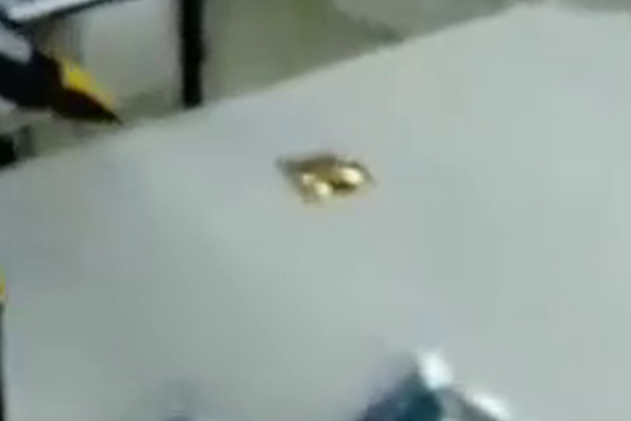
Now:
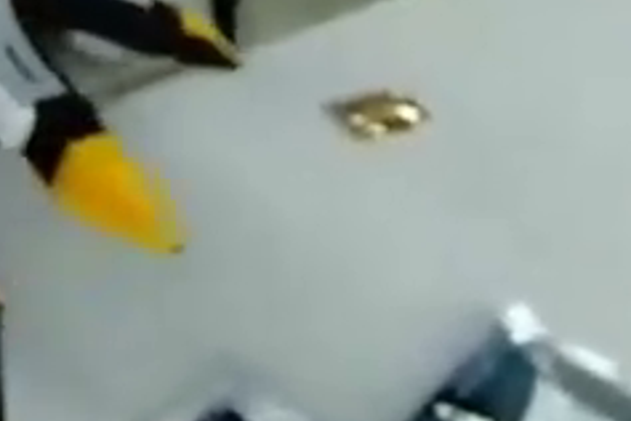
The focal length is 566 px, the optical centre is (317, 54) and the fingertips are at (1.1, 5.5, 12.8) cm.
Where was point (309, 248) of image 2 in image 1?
[257, 292]
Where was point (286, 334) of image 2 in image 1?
[233, 366]
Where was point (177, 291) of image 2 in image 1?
[140, 320]
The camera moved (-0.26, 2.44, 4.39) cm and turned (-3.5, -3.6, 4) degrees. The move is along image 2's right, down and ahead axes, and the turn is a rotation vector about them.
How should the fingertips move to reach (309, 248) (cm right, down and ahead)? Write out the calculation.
Same point in image 1: (257, 292)
Lens distortion: too large to triangulate
Depth ≈ 29.4 cm
Right of the camera ≈ -0.5 cm
Down from the camera ≈ 10.5 cm
From the fingertips = (right, down, depth) − fingertips = (-0.5, 10.5, 29.4) − (1.1, 5.5, 12.8) = (-1.6, 5.0, 16.6) cm
Would the fingertips close on that exact spot? no
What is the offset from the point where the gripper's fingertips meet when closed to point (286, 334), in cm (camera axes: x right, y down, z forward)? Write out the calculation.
Same point in image 1: (233, 366)
Lens distortion: too large to triangulate
Depth ≈ 24.0 cm
Right of the camera ≈ -1.5 cm
Down from the camera ≈ 13.0 cm
From the fingertips = (right, down, depth) − fingertips = (-1.5, 13.0, 24.0) − (1.1, 5.5, 12.8) = (-2.6, 7.5, 11.2) cm
Would the fingertips close on that exact spot? no
